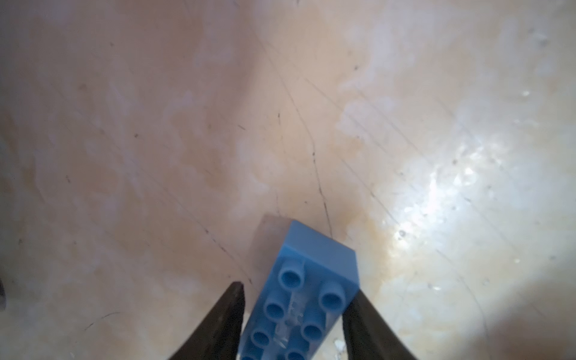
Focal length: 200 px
Q1. Can you tell me how I should move the hand, sideways, vertically and forward or back, to get to the blue lego brick? Answer in a sentence.
A1. Measured from the fingertips in the gripper frame, the blue lego brick lies 0.008 m to the right, 0.022 m up and 0.012 m back.

